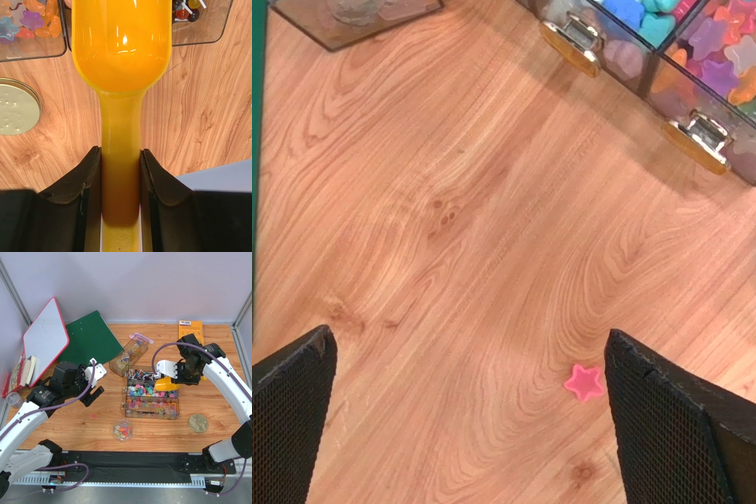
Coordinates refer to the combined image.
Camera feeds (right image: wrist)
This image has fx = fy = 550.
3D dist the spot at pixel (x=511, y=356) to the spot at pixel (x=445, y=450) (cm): 7.0
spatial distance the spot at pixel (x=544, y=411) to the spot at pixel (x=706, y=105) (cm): 18.2
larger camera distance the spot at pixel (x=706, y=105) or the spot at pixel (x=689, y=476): spot at pixel (x=706, y=105)
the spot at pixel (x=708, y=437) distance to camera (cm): 8.6
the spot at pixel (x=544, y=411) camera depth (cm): 31.4
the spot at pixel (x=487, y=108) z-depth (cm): 32.5
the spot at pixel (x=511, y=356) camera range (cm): 31.8
